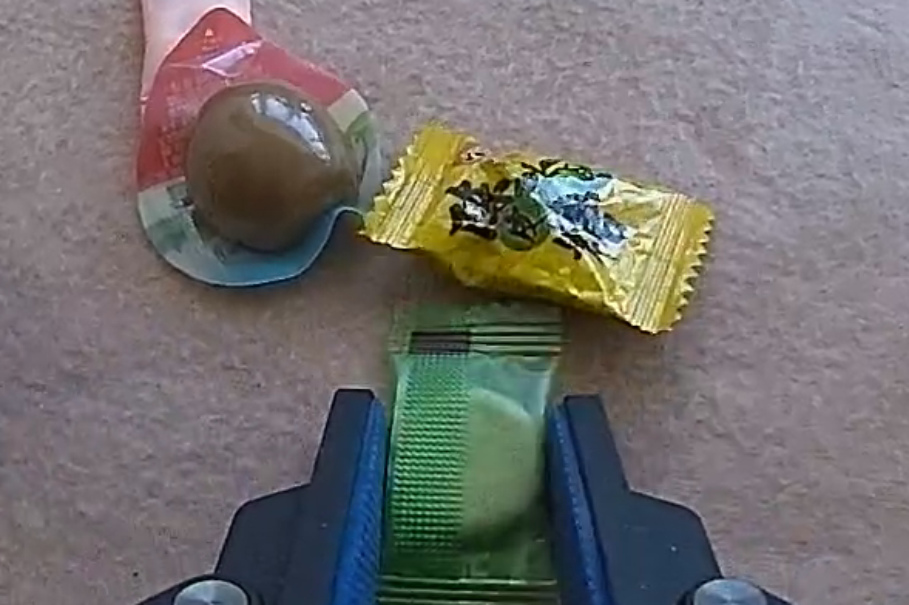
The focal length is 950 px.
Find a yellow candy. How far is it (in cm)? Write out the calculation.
Position in the image: (513, 221)
Endpoints: (387, 184), (695, 274)
Size in pixels = √((695 − 387)² + (274 − 184)²) = 321 px
Actual size ≈ 4.7 cm
Depth = focal length × actual size ÷ size in pixels = 950 × 4.7 ÷ 321 = 13.9 cm
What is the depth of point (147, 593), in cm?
11.2
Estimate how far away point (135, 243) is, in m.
0.14
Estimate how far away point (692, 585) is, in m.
0.08
